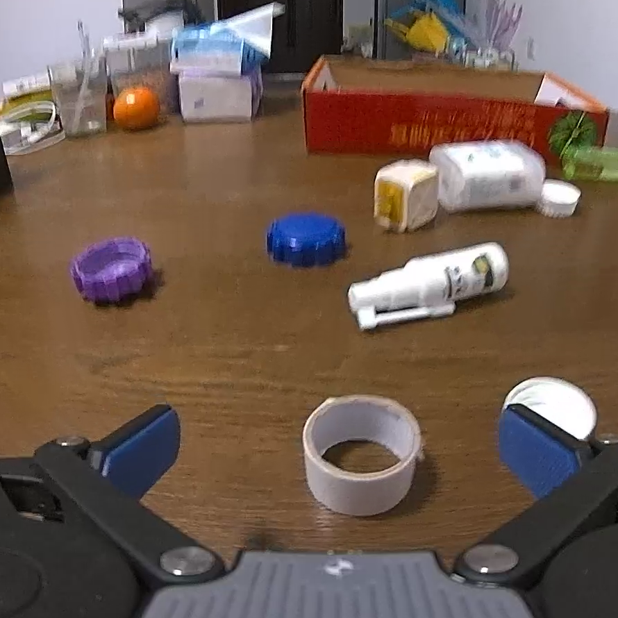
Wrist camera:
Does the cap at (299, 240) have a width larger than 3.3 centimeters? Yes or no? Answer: Yes.
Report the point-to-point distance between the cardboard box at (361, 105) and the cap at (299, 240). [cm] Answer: About 22.7 centimeters.
